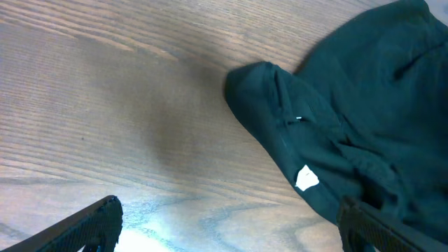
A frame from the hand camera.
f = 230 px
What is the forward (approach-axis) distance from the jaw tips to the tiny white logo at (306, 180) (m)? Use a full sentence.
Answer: Counting only the direction the gripper points, the tiny white logo at (306, 180) is ahead of the jaw tips by 0.168 meters.
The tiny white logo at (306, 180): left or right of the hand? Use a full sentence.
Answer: To center on the tiny white logo at (306, 180), the arm must translate right.
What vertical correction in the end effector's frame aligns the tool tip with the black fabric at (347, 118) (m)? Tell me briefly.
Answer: It's 0.074 meters down in the gripper's frame.
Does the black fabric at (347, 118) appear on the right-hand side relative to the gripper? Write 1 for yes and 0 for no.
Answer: 1
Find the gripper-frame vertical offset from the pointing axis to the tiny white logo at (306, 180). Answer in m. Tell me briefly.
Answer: You'd move 0.125 meters down.
